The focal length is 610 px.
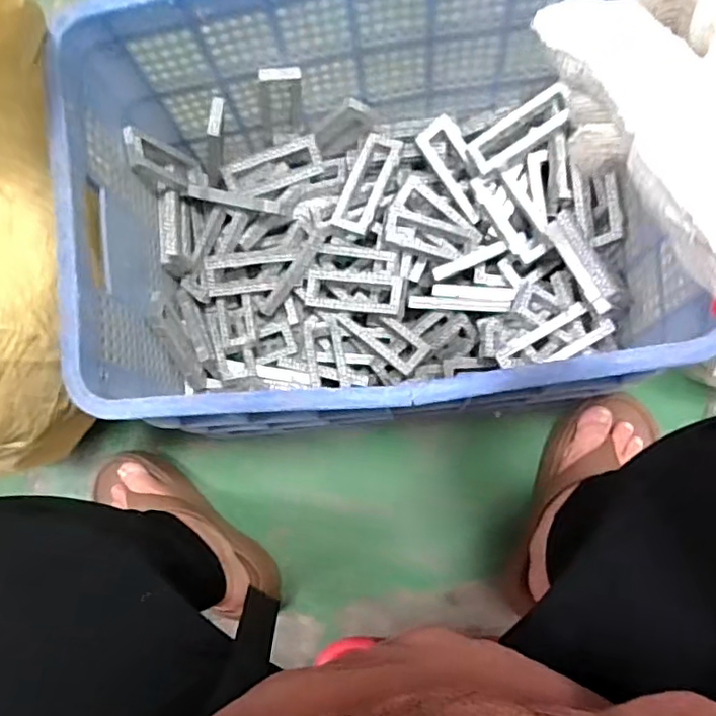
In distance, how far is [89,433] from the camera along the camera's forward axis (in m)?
0.75

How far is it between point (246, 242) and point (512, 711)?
0.61 metres

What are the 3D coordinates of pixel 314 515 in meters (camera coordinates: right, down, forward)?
(-0.055, 0.199, 0.722)

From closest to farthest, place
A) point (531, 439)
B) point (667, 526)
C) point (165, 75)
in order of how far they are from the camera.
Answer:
point (667, 526), point (165, 75), point (531, 439)

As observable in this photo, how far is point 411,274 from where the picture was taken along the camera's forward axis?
0.73 metres

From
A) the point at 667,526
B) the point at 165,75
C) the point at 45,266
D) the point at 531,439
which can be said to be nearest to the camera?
the point at 667,526

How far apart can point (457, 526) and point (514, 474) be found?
3.49 inches

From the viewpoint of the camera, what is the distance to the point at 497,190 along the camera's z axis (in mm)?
724

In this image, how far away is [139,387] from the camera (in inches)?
22.81

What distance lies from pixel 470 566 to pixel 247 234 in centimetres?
46.0

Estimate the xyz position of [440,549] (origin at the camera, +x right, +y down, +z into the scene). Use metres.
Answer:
(0.096, 0.229, 0.691)

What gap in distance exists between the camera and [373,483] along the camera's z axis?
0.72m

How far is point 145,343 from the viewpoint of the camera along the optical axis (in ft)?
2.06

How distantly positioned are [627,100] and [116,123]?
551 mm

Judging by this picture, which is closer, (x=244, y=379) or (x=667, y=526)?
(x=667, y=526)

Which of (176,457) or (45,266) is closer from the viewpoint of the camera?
(45,266)

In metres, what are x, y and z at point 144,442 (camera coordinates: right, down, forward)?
(-0.279, 0.114, 0.765)

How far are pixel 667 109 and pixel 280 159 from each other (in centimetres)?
55.7

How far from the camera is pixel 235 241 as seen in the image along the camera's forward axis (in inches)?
28.24

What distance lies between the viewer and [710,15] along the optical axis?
239 mm

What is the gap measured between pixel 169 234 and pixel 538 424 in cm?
46.9

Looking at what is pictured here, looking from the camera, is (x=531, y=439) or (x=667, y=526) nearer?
(x=667, y=526)

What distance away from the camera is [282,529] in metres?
0.72
